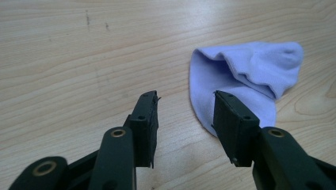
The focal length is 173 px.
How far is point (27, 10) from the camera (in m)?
0.211
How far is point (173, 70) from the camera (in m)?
0.176
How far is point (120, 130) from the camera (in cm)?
7.2
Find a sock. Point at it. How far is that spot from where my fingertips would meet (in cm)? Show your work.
Where the fingertips would meet: at (182, 106), depth ~ 11.4 cm
Sock: at (249, 75), depth ~ 14.8 cm
Forward = object depth - fingertip depth = 14.8 - 11.4 = 3.4 cm
Right of the fingertips ~ 6.0 cm
Down from the fingertips ~ -2.4 cm
Total distance = sqrt(forward**2 + right**2 + down**2) = sqrt(3.4**2 + 6.0**2 + (-2.4)**2) = 7.3 cm
